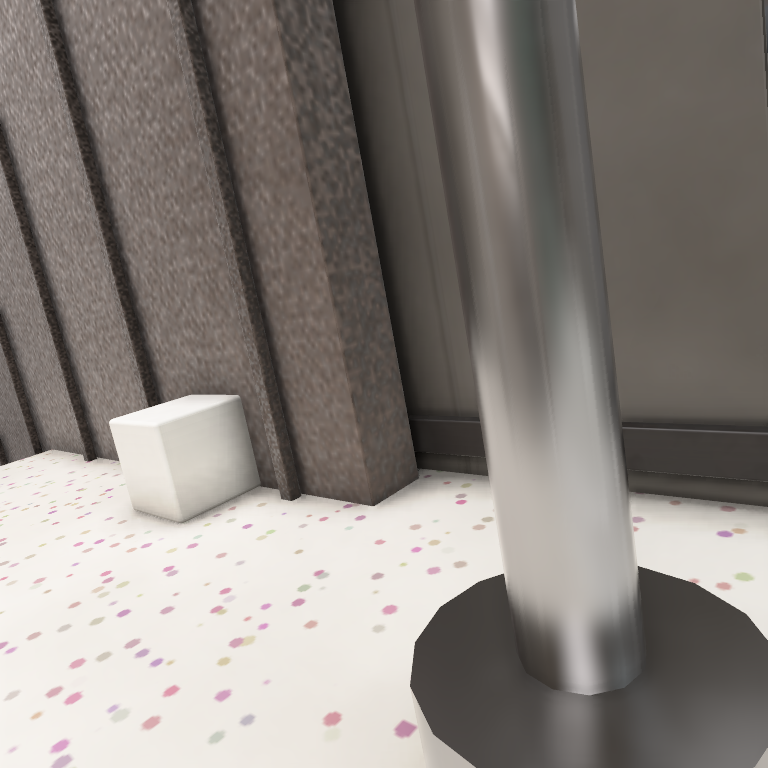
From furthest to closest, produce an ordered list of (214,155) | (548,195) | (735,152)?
(214,155) > (735,152) > (548,195)

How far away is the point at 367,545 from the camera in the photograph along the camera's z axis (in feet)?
1.286

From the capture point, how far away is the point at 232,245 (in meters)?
0.460

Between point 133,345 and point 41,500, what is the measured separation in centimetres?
20.5

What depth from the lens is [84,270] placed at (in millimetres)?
677

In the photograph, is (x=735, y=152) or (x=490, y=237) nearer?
(x=490, y=237)

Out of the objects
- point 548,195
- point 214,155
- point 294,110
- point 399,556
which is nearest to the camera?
point 548,195

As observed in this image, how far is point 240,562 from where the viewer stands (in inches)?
15.82

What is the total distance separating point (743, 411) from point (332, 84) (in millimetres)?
352

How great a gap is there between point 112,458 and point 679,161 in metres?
0.719

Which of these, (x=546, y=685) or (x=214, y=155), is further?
(x=214, y=155)

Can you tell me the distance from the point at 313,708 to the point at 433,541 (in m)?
0.148

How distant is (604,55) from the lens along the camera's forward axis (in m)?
0.339

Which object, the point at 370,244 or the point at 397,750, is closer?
the point at 397,750

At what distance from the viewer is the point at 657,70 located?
324 millimetres

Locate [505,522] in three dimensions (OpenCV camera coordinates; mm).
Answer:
(32, 36, 154)

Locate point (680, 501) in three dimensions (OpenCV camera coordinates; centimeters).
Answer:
(18.9, 7.5, 37.2)

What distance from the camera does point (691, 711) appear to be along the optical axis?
0.461 ft

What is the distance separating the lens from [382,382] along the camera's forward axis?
464mm

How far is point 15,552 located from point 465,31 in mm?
548

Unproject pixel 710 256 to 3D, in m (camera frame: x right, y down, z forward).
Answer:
(0.185, -0.072, 0.331)

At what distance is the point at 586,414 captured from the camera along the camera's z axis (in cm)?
13.8

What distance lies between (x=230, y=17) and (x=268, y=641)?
415 mm
